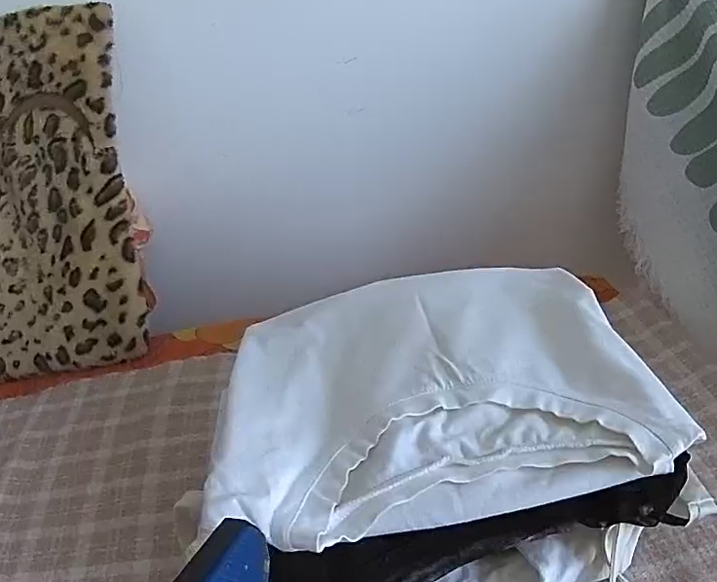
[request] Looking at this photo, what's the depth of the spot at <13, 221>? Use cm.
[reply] 53.6
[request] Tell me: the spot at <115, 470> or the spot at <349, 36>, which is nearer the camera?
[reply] spot at <115, 470>
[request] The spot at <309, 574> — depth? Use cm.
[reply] 25.0
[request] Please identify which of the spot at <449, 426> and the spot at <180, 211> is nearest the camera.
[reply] spot at <449, 426>
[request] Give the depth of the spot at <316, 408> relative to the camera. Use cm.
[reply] 32.5
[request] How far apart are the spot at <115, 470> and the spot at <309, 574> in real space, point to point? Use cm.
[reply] 22.8
